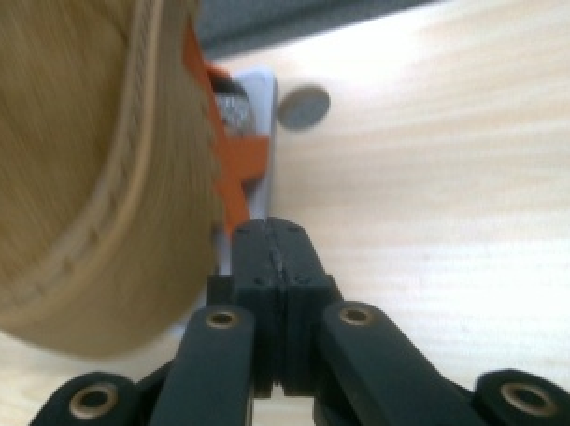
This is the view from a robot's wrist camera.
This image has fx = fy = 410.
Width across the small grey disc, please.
1.9 in
